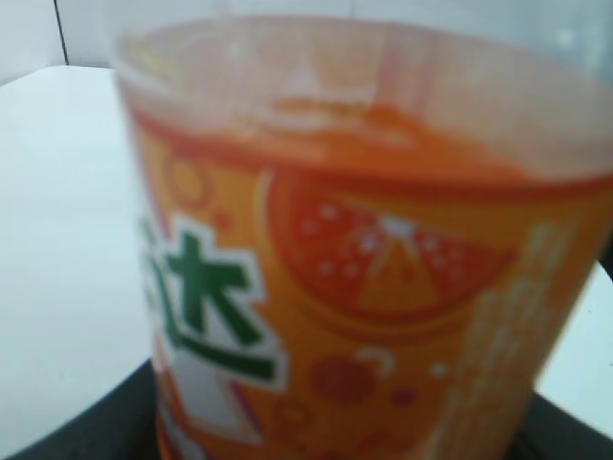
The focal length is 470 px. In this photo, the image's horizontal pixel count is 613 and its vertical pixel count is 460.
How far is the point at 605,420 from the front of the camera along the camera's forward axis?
0.705ft

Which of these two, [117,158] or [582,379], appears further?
[117,158]

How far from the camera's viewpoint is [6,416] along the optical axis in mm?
203

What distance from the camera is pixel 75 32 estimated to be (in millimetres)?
660

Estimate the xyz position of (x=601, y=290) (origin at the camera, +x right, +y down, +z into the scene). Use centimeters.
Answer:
(18.1, 4.7, 29.3)

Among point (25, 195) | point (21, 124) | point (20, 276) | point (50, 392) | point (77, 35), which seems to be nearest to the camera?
point (50, 392)

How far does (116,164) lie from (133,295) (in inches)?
7.23

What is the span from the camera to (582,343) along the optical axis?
0.255 m

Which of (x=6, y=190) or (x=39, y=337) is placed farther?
(x=6, y=190)

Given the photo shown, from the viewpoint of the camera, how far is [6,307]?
260mm

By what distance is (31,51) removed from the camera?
627 mm

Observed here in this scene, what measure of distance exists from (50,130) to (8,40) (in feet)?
0.709

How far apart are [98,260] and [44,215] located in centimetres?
7.7

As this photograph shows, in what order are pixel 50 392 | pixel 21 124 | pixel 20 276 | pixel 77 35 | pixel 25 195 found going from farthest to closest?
pixel 77 35, pixel 21 124, pixel 25 195, pixel 20 276, pixel 50 392

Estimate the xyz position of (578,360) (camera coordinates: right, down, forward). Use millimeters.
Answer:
(139, 75, 244)

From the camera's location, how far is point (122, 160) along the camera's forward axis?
42.5cm

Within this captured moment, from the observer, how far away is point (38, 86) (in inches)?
22.49

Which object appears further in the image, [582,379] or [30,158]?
[30,158]

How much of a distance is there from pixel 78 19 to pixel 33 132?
272 millimetres

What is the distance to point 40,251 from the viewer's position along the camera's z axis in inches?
11.93

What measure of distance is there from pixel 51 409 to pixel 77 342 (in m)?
0.039

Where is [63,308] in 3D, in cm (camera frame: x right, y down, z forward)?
(-13.3, 5.2, 26.1)

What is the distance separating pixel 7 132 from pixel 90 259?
244mm
